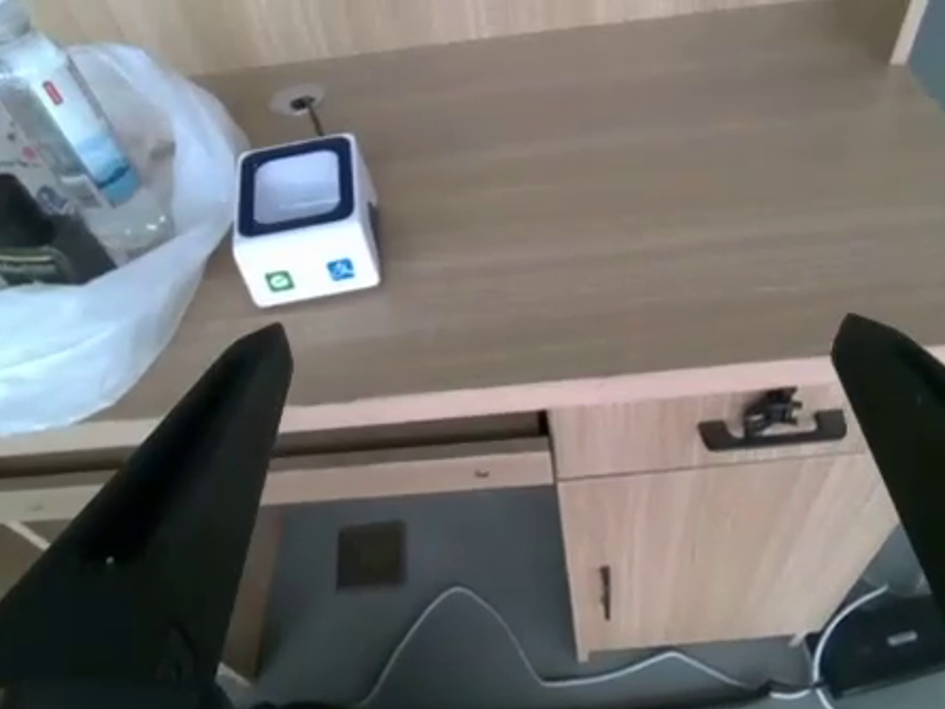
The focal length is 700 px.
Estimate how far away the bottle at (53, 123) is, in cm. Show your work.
Actual size: about 5.6 cm
Endpoints: (29, 140), (92, 97)
Size in pixels = sqrt((92 - 29)^2 + (140 - 97)^2) = 76 px
Distance from the camera = focal length * actual size / size in pixels = 700 * 5.6 / 76 = 51.6 cm
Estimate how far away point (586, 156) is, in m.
0.615
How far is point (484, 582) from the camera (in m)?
1.108
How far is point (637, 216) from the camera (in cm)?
55.8
